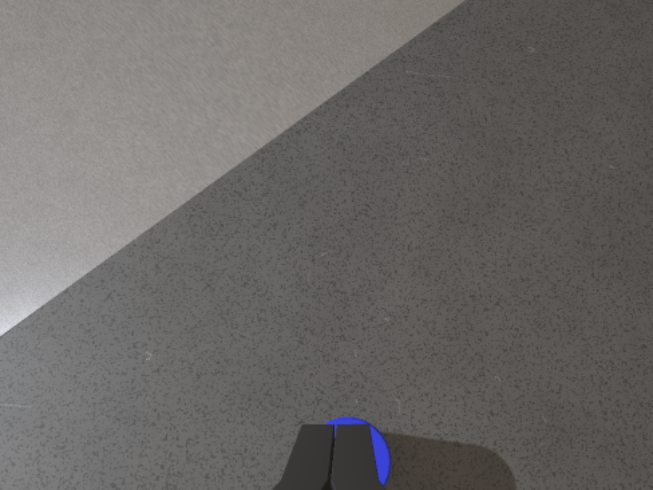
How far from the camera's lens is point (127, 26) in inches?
61.36

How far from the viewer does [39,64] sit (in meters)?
1.50

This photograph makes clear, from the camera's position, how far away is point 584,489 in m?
0.35

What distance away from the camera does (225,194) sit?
1.391 ft

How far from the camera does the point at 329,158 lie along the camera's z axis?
0.44 meters

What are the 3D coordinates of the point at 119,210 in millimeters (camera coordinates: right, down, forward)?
(-482, -77, 1344)

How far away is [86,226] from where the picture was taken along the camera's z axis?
132.5 centimetres

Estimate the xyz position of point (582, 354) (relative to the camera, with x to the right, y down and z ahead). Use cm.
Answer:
(18.1, 7.7, 38.5)

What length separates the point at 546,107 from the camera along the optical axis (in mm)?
468

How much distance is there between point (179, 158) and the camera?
4.612ft

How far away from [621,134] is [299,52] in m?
1.21

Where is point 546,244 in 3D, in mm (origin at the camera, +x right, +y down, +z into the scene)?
(166, 0, 418)

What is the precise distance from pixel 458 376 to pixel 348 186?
0.532 ft

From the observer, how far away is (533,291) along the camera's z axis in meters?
0.40

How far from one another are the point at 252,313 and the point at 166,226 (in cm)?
9.1
